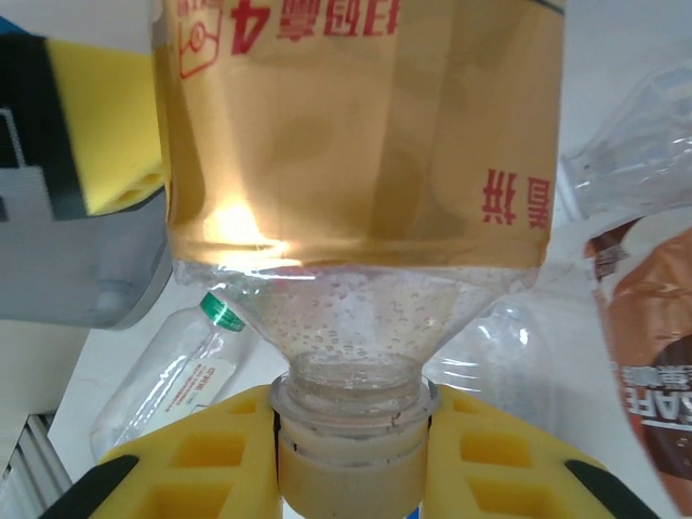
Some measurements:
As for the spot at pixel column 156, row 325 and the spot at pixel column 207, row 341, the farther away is the spot at pixel column 156, row 325.
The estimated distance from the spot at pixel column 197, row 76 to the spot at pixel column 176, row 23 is 0.8 cm.
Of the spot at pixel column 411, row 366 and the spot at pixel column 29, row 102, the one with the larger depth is the spot at pixel column 29, row 102.
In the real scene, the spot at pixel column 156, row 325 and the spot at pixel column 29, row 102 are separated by 37.1 cm, point to point.
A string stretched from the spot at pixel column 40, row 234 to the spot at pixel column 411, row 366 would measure 43.1 cm.
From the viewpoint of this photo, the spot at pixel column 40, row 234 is 38.5 cm away.
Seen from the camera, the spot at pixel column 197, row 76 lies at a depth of 5.2 cm.
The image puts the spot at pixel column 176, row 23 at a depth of 5.3 cm.
